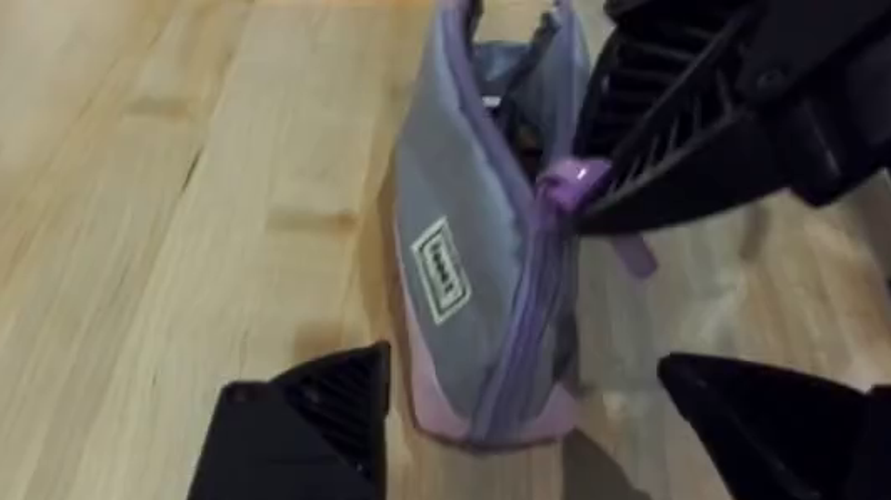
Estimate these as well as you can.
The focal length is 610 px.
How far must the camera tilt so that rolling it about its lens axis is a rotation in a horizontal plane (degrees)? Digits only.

38

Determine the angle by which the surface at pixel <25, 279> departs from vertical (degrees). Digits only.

90

